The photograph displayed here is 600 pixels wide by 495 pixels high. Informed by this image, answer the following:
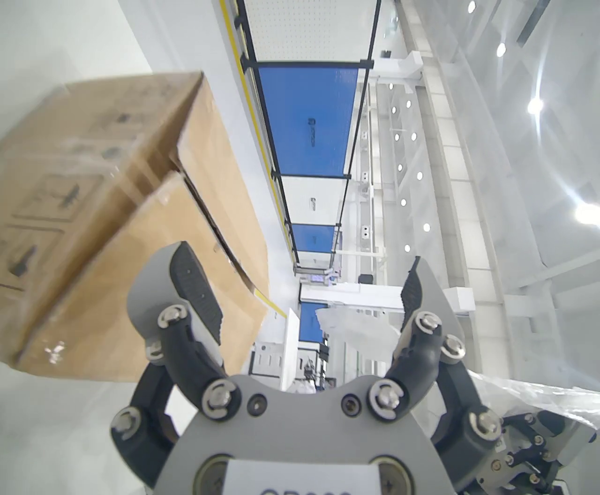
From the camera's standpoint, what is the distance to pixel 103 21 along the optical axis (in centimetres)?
23.3

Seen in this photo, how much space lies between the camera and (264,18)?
1673 millimetres

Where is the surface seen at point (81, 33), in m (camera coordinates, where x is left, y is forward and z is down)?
(0.252, 0.214, -0.239)

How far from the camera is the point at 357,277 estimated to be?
705.9 centimetres

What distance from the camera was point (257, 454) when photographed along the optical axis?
49 mm

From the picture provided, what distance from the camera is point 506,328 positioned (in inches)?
180.38

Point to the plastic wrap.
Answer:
(356, 328)

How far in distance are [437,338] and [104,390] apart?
39.9 centimetres

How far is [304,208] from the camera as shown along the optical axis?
13.133ft

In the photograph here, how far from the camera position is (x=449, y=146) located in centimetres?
569.7

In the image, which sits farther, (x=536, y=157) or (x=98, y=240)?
(x=536, y=157)

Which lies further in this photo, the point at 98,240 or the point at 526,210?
the point at 526,210

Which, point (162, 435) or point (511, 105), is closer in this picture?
point (162, 435)

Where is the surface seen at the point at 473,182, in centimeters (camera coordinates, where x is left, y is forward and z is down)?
(-414.0, 540.4, -161.3)

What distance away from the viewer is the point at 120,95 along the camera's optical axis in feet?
0.587

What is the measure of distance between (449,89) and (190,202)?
327.78 inches

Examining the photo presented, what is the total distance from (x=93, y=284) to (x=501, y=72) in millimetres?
7260

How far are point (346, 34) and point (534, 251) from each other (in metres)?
4.956
